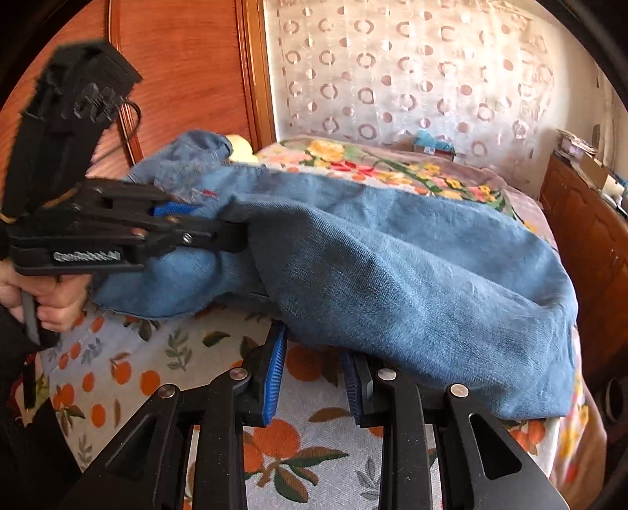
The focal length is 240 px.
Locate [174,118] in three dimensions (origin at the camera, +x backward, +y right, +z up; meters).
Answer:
(-0.736, -0.556, 0.604)

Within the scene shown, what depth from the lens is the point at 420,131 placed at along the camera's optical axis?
59.74 inches

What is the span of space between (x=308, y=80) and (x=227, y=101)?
1.06 metres

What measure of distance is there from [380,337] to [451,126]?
193.1cm

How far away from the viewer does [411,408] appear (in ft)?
0.20

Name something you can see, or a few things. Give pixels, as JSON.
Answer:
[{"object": "orange-print sheet", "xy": [130, 365]}]

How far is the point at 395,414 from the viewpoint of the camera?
5.9 cm

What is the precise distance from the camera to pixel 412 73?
1.23m

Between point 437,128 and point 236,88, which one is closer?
point 236,88

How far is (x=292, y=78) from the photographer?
1630mm

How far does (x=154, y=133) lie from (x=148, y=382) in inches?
36.97

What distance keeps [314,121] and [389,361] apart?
7.186ft

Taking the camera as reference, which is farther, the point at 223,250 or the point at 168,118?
the point at 168,118

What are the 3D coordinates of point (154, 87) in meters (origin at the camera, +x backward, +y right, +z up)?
(-0.584, -0.594, 0.682)

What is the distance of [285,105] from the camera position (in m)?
1.85

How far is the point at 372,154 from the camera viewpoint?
1118mm

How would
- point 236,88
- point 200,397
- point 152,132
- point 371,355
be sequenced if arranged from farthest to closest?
point 236,88, point 152,132, point 371,355, point 200,397

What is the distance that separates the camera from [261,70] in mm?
1539
